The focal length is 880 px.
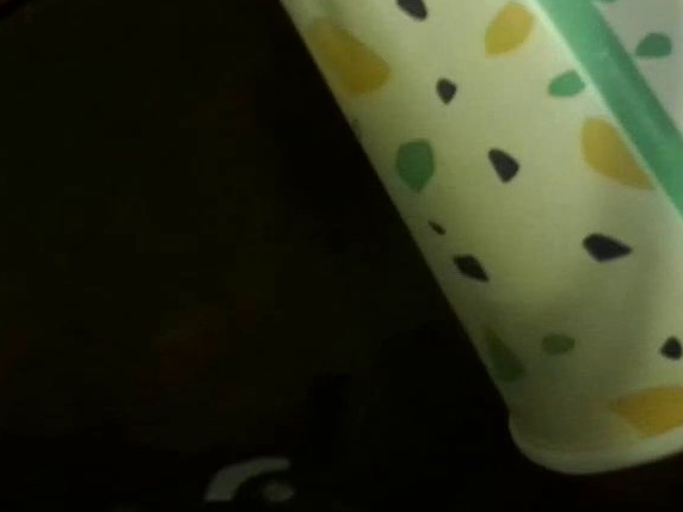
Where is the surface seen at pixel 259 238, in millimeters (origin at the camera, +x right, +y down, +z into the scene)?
(-21, -4, 227)

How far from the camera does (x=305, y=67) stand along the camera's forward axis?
21.5cm

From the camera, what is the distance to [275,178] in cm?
22.3

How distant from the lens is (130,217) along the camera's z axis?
22.7cm

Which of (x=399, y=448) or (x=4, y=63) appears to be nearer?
(x=4, y=63)

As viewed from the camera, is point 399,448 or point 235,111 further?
point 399,448

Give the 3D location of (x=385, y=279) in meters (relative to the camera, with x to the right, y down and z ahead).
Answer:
(0.012, 0.006, 0.230)

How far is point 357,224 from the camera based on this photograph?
0.742 ft

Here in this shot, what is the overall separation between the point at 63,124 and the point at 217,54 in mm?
41

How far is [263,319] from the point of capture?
0.234 meters

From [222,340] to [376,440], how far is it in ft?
0.170

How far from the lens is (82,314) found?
235 millimetres

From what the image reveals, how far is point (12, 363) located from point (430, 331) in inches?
4.38

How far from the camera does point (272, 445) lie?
24.6 cm

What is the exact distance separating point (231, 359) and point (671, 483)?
133 millimetres

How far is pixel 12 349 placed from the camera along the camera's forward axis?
9.37 inches

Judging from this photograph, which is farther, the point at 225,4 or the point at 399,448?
the point at 399,448

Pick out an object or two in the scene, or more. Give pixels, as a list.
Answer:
- speckled paper cup (600, 195)
